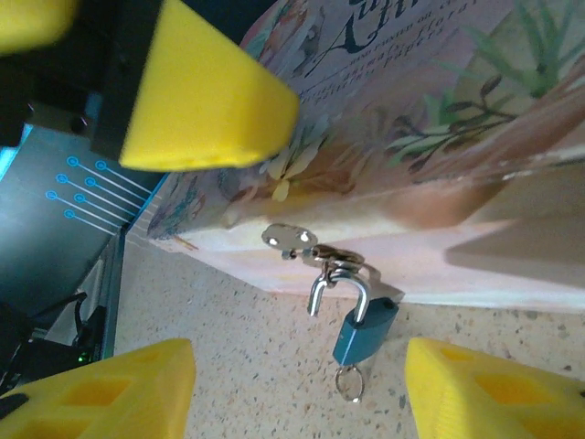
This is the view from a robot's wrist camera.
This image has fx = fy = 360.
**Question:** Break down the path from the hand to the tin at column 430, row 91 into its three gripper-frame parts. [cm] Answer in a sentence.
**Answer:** 3.1cm right, 6.3cm up and 2.2cm forward to get there.

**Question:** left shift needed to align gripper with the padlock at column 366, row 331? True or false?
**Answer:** false

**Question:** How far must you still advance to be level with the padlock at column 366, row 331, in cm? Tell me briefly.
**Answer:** 3.5cm or so.

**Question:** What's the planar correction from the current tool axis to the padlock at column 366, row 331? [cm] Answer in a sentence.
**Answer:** Aligning the claw with the padlock at column 366, row 331 in the end effector's frame takes 2.6cm right and 2.4cm down.

